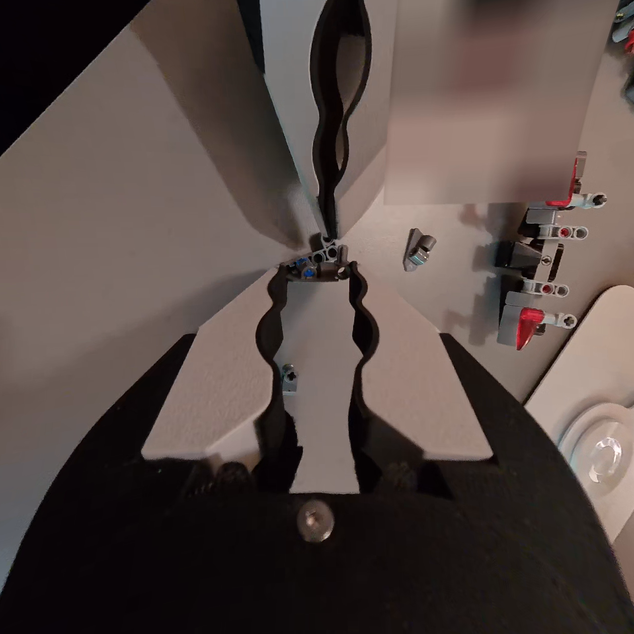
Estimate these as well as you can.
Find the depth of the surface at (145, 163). Depth: 13.7 cm.
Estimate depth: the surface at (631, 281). Estimated at 23.5 cm.
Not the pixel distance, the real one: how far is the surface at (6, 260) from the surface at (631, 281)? 37.6 cm or so.
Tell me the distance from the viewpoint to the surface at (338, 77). That's 12.4 cm.
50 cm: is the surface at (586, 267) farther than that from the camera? No.
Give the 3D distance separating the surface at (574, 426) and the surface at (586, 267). 11.4 cm or so.
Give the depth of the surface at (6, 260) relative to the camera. About 13.1 cm.
